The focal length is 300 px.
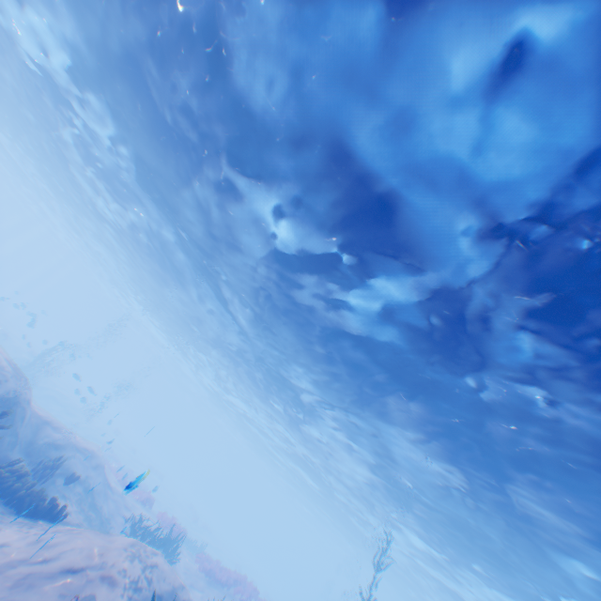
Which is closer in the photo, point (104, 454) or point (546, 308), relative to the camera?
point (546, 308)

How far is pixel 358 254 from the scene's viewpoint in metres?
9.79

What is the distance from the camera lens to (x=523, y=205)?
20.0 ft

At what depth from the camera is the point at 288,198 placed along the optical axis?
10.3 meters

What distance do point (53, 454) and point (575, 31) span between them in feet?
63.4

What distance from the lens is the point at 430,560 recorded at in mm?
25297

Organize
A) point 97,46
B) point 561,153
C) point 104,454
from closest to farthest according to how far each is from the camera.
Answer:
point 561,153, point 97,46, point 104,454

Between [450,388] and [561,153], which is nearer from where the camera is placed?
[561,153]

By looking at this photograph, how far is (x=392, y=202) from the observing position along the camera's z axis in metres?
7.90

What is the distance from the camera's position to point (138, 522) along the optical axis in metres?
15.2

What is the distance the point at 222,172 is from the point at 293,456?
114 feet

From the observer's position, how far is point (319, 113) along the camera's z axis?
7730mm

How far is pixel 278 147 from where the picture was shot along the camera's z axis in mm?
9297

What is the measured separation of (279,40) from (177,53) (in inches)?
176

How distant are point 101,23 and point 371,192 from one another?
1228 centimetres

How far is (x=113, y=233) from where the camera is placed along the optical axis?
2839cm

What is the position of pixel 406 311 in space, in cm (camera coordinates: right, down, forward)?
(350, 36, 995)

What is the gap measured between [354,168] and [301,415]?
20.8 m

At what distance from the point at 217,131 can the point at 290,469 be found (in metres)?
44.5

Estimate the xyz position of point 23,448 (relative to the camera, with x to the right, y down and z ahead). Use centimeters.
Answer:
(-1055, 564, 1147)

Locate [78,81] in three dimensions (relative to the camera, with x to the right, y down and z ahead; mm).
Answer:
(-11086, -10945, 15000)

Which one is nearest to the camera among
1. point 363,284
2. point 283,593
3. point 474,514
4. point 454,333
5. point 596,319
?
point 596,319

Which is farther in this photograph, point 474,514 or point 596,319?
point 474,514
